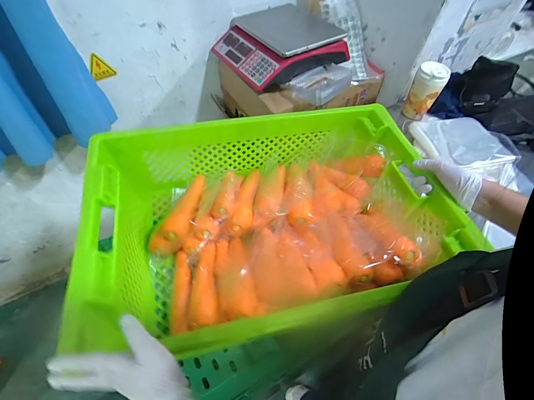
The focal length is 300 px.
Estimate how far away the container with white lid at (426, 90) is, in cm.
94.5
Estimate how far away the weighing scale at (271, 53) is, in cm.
93.1
